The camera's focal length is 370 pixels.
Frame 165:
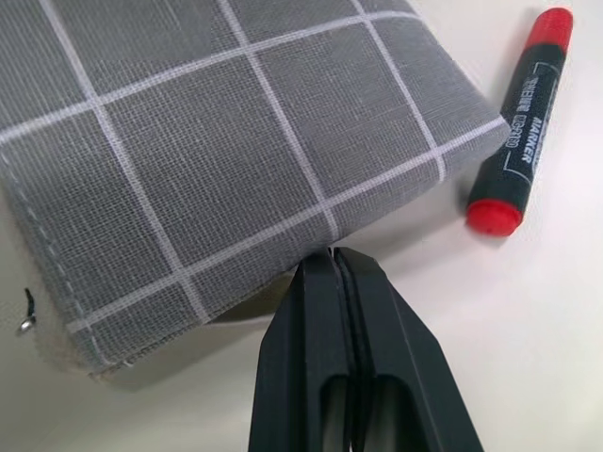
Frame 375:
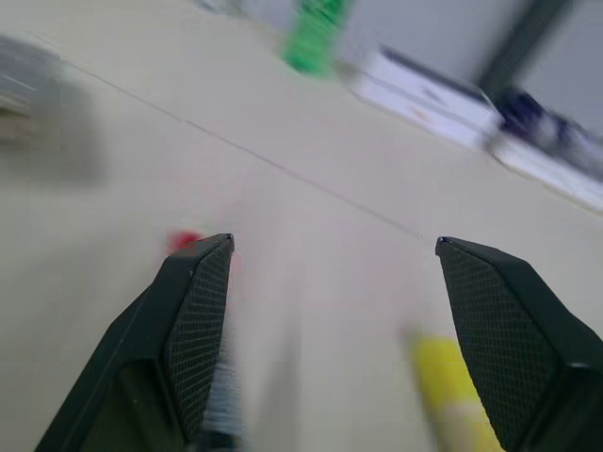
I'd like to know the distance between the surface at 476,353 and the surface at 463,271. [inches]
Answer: 0.7 inches
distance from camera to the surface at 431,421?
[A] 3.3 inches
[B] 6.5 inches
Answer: [B] 6.5 inches
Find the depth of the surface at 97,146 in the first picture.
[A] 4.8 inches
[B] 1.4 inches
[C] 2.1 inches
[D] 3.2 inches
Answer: [D] 3.2 inches
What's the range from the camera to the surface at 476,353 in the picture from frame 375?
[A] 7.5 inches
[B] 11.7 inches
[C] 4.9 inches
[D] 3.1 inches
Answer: [D] 3.1 inches
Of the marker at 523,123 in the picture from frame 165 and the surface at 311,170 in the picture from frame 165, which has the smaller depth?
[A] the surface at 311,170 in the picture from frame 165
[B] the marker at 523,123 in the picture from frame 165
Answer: [A] the surface at 311,170 in the picture from frame 165
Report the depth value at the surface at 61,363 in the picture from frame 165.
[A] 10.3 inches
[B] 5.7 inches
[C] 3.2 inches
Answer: [C] 3.2 inches
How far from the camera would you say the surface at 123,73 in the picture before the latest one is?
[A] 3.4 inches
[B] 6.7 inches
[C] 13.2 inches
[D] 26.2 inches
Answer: [A] 3.4 inches
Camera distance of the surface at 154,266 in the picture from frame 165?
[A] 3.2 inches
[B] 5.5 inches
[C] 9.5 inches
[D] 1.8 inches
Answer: [A] 3.2 inches
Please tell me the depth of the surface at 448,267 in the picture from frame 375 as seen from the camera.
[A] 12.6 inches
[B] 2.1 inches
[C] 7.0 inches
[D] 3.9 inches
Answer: [D] 3.9 inches
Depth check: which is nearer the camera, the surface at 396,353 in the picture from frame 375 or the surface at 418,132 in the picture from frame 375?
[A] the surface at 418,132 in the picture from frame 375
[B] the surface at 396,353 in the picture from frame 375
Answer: [B] the surface at 396,353 in the picture from frame 375
